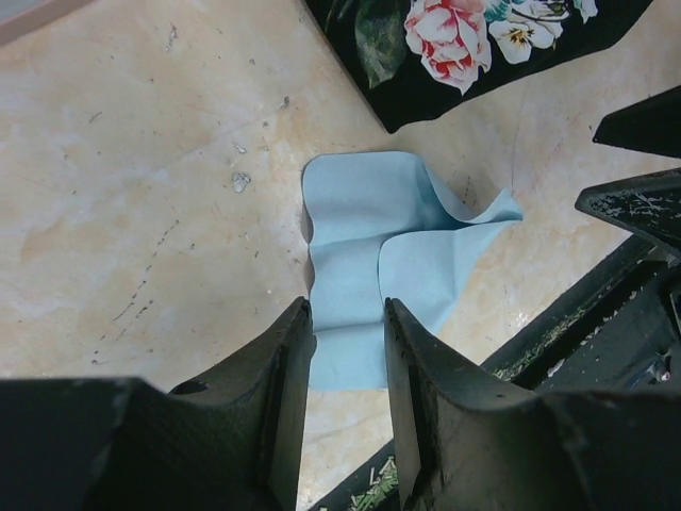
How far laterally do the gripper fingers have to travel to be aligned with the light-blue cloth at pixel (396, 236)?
Right by 2.5 centimetres
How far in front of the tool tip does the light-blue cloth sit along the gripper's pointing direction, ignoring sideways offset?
7.0 centimetres
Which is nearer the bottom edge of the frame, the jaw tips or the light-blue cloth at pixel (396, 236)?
The jaw tips
